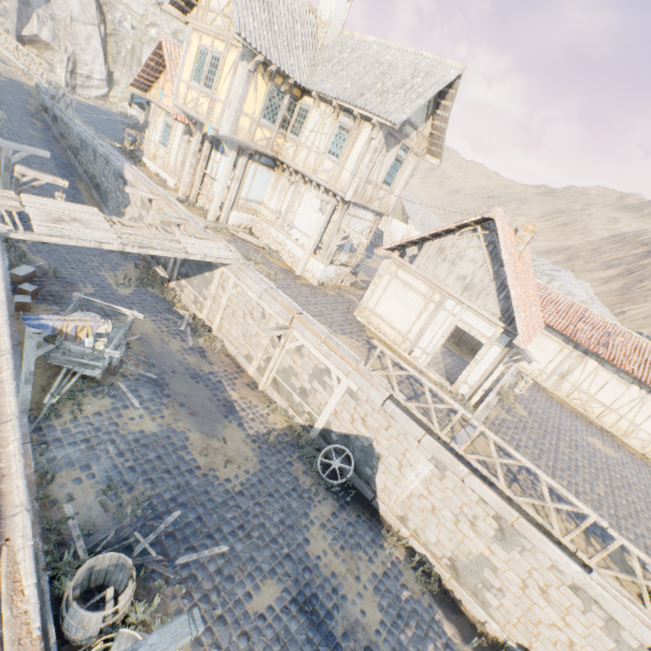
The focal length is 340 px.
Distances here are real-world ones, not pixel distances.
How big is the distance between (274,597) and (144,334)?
9.75 meters

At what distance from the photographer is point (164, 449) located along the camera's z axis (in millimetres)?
9408

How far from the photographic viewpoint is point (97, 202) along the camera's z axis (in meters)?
20.2

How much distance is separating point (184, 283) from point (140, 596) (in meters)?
12.2

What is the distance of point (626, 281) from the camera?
5255cm

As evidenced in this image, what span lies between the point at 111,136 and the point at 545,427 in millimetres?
29732

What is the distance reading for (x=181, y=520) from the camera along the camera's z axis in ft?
26.5

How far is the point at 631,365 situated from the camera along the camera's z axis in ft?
53.9

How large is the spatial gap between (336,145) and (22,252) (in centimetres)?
1313

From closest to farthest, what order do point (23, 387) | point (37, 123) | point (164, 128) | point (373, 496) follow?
point (23, 387) < point (373, 496) < point (164, 128) < point (37, 123)

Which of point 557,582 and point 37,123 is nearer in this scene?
point 557,582

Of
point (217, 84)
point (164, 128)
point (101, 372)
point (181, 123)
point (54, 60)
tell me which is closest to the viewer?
point (101, 372)

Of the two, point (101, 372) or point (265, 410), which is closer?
point (101, 372)

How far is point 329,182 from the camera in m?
14.6

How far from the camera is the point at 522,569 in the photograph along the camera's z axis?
8549mm

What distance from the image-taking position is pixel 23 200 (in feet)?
33.0

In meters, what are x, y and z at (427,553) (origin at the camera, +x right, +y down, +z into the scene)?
(2.98, 6.65, 9.90)

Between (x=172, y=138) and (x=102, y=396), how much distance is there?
1524cm

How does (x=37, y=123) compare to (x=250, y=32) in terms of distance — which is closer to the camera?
(x=250, y=32)

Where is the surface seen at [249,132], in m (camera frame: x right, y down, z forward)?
(-3.16, -7.96, 14.40)

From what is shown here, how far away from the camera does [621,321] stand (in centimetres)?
4387

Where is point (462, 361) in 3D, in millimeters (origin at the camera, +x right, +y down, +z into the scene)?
(6526, 1709, 16362)

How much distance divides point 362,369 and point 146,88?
1983 centimetres
